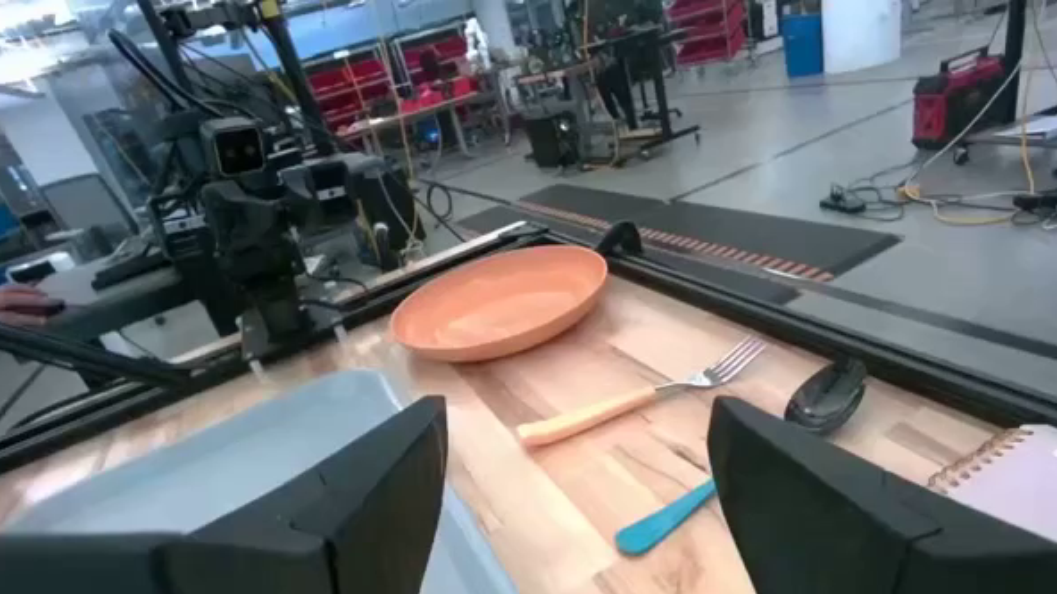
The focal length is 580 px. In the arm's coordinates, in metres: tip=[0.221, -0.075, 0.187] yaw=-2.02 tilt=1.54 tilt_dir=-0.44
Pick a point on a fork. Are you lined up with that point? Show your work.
Fork: at (541, 434)
Going straight down, the gripper lands: below the image
Gap right in the image ~ -0.051 m
Gap up in the image ~ 0.276 m
Image right, in the arm's axes = (cos(yaw), sin(yaw)) = (cos(-2.02), sin(-2.02)) = (-0.434, -0.901)
Image up, in the arm's axes = (-sin(yaw), cos(yaw)) = (0.901, -0.434)
Move = gap right * image right + gap up * image up = -0.051 * (-0.434, -0.901) + 0.276 * (0.901, -0.434) = (0.271, -0.074) m
Target = tip + move = (0.221, -0.075) + (0.271, -0.074) = (0.492, -0.149) m
Distance to move = sqrt(0.271**2 + (-0.074)**2) = 0.281 m
Lined up (within 0.02 m)? 0.281 >= 0.02, so no
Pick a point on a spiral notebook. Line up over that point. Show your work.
Spiral notebook: at (1022, 480)
Going straight down, the gripper lands: below the image
Gap right in the image ~ 0.198 m
Gap up in the image ~ 0.146 m
Image right, in the arm's axes = (cos(yaw), sin(yaw)) = (cos(-2.02), sin(-2.02)) = (-0.434, -0.901)
Image up, in the arm's axes = (-sin(yaw), cos(yaw)) = (0.901, -0.434)
Move = gap right * image right + gap up * image up = 0.198 * (-0.434, -0.901) + 0.146 * (0.901, -0.434) = (0.046, -0.242) m
Target = tip + move = (0.221, -0.075) + (0.046, -0.242) = (0.267, -0.317) m
Distance to move = sqrt(0.046**2 + (-0.242)**2) = 0.246 m
Lined up already (within 0.02 m)? 0.246 >= 0.02, so no
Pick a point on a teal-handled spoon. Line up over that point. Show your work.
Teal-handled spoon: at (649, 532)
Going straight down, the gripper lands: below the image
Gap right in the image ~ 0.009 m
Gap up in the image ~ 0.171 m
Image right, in the arm's axes = (cos(yaw), sin(yaw)) = (cos(-2.02), sin(-2.02)) = (-0.434, -0.901)
Image up, in the arm's axes = (-sin(yaw), cos(yaw)) = (0.901, -0.434)
Move = gap right * image right + gap up * image up = 0.009 * (-0.434, -0.901) + 0.171 * (0.901, -0.434) = (0.150, -0.082) m
Target = tip + move = (0.221, -0.075) + (0.150, -0.082) = (0.371, -0.157) m
Distance to move = sqrt(0.150**2 + (-0.082)**2) = 0.171 m
Lined up already (within 0.02 m)? 0.171 >= 0.02, so no
